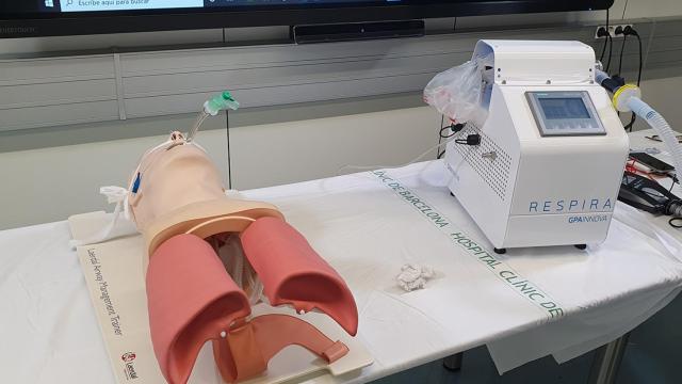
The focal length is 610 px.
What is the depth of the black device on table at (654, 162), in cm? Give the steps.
Edges: (629, 152), (670, 172)
Physical span ≈ 13.9 cm
Apparent span = √((670 − 629)² + (172 − 152)²) = 46 px
Distance from the camera = focal length × physical span ÷ apparent span = 610 × 13.9 ÷ 46 = 184.3 cm
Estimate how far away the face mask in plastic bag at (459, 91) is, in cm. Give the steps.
Edges: (478, 57), (478, 125)
Physical span ≈ 16.7 cm
Apparent span = 125 − 57 = 68 px
Distance from the camera = focal length × physical span ÷ apparent span = 610 × 16.7 ÷ 68 = 149.8 cm
